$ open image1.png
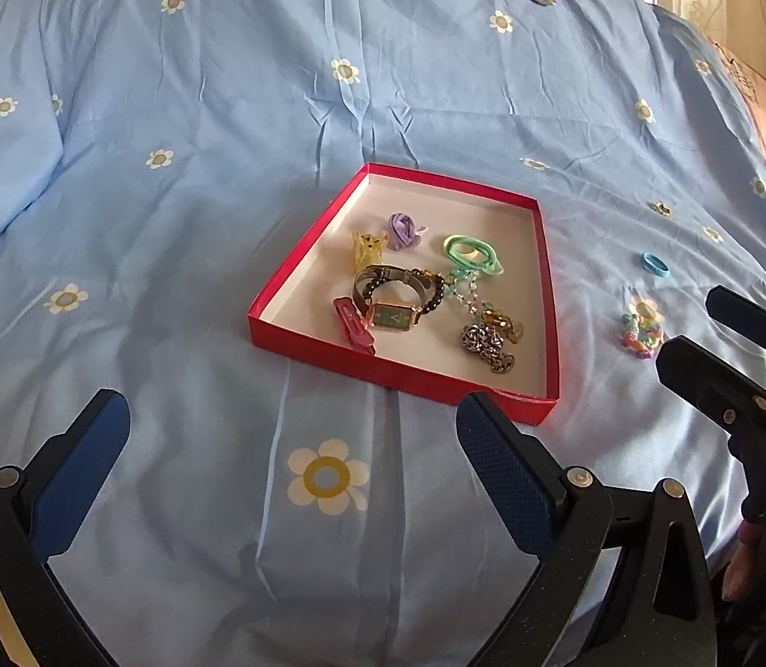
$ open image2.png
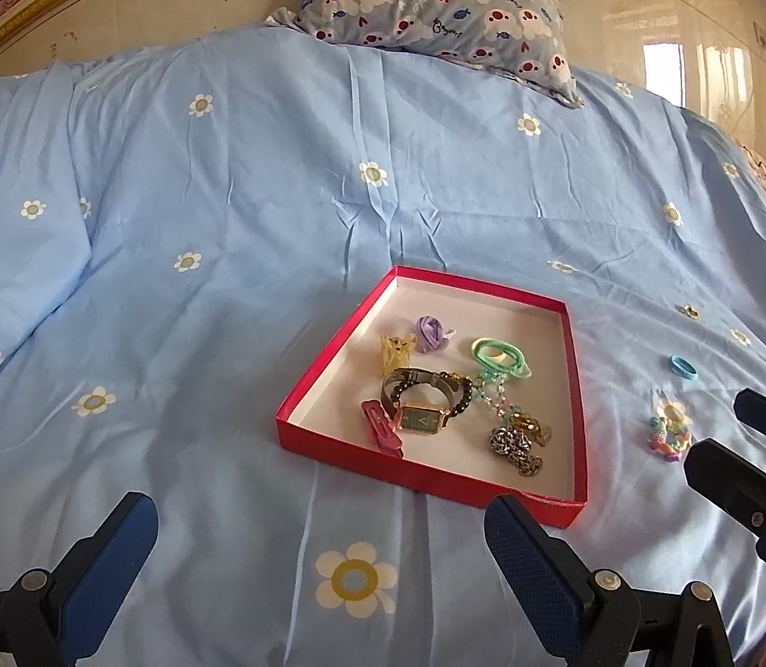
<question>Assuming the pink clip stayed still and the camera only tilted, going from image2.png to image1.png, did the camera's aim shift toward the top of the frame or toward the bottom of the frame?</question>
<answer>toward the bottom of the frame</answer>
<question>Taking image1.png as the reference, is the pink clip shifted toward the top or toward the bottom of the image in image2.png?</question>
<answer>toward the bottom</answer>
